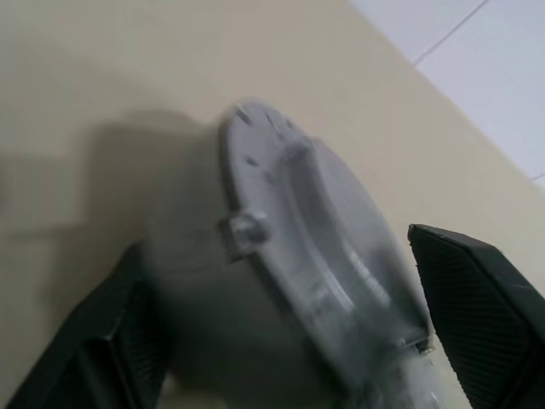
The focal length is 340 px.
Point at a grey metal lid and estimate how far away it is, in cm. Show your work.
Location: (318, 233)
Edge pixels: (228, 125), (401, 347)
Apparent size = √((401 - 228)² + (347 - 125)²) = 281 px
True size ≈ 6.5 cm
Depth = focal length × true size / apparent size = 340 × 6.5 / 281 = 7.9 cm
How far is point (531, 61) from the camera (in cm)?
51.9
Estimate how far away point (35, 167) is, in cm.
8.8
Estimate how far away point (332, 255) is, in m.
0.07
